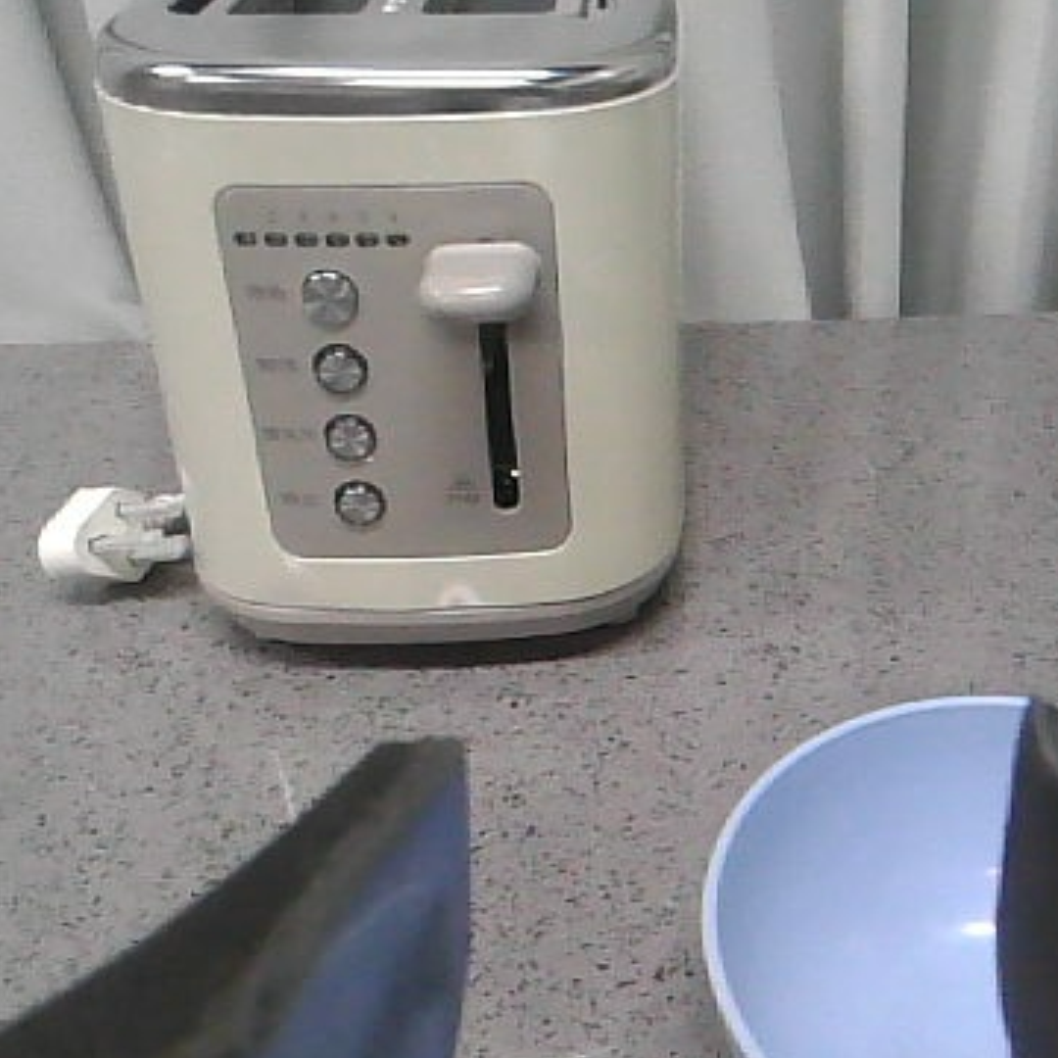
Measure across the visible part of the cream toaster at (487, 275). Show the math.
True size ~ 14.1 cm
Opposite edges: (139, 281), (677, 272)
Size in the image = sqrt((677 - 139)**2 + (281 - 272)**2) = 538 px
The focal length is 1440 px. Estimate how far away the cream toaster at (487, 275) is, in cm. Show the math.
Depth = focal length * true size / size in the image = 1440 * 14.1 / 538 = 37.7 cm
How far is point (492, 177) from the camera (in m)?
0.356
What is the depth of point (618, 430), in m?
0.406
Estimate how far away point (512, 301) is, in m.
0.350
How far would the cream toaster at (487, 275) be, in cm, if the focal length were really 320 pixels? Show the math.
Depth = focal length * true size / size in the image = 320 * 14.1 / 538 = 8.4 cm
